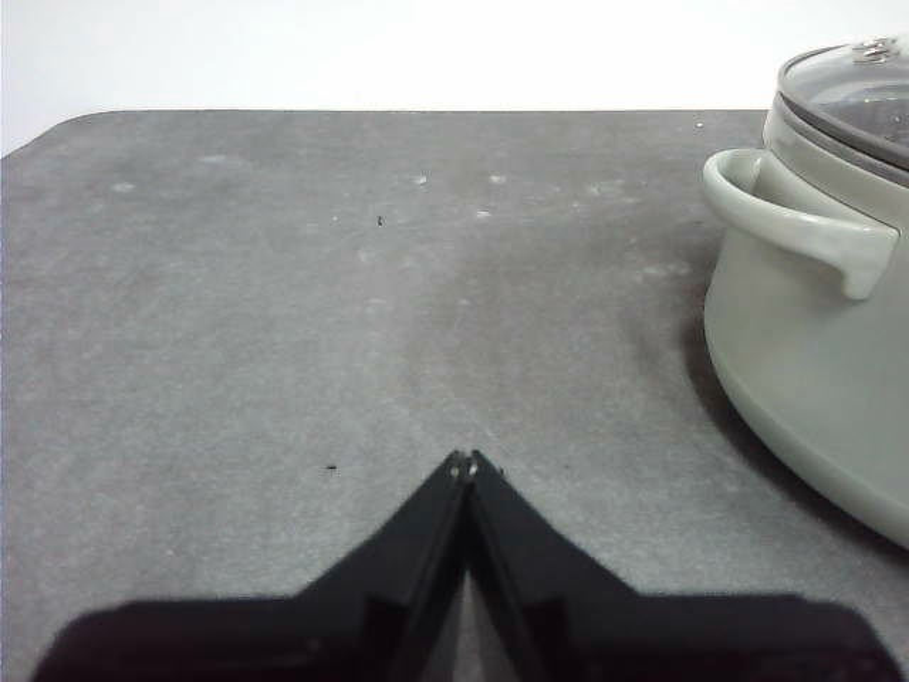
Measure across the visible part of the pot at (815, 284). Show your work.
True span ≈ 17.8 cm
Opposite edges: (805, 53), (805, 480)
Span in pixels = 480 - 53 = 427 px
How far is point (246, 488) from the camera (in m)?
0.265
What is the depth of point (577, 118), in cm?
68.4
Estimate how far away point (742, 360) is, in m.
0.264
